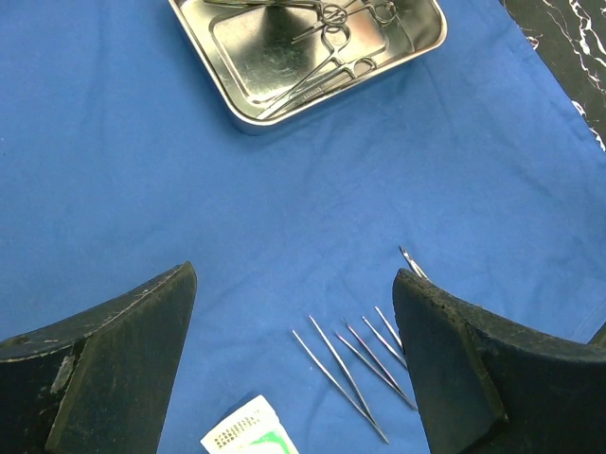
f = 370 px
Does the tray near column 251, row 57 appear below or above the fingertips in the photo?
above
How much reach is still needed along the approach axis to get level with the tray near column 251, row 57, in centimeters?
26.9 centimeters
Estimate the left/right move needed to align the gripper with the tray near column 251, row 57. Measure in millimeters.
left 43 millimeters
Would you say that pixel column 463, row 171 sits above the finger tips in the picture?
yes
